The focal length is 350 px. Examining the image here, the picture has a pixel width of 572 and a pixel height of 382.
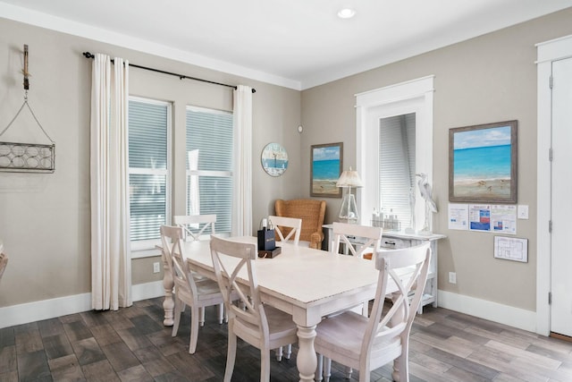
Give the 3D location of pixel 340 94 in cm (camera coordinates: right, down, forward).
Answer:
(74, -131, 470)

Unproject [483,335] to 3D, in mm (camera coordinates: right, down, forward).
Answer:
(1678, 1220, 2945)

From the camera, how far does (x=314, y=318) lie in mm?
1658

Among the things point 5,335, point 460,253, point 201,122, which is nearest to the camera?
point 5,335

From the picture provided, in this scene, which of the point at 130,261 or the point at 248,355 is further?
the point at 130,261

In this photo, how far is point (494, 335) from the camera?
115 inches

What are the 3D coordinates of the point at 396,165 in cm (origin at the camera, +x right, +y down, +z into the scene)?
(133, -31, 418)

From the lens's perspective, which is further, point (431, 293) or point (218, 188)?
point (218, 188)

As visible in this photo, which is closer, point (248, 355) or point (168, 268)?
point (248, 355)

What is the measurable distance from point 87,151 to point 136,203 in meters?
0.76

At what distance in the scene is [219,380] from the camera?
7.29 ft

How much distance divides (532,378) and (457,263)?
1.34 m

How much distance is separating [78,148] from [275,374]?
2.80 metres

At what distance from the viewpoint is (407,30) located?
3498 mm

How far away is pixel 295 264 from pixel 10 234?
2617mm

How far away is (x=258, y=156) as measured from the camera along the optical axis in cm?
482

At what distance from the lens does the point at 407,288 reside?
1839mm

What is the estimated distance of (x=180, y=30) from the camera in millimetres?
3578

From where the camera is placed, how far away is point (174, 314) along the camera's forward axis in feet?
10.0

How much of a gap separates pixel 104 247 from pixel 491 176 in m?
3.81

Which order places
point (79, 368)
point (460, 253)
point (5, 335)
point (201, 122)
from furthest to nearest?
point (201, 122) → point (460, 253) → point (5, 335) → point (79, 368)

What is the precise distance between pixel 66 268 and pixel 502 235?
415 cm

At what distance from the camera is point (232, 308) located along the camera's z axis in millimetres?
2078
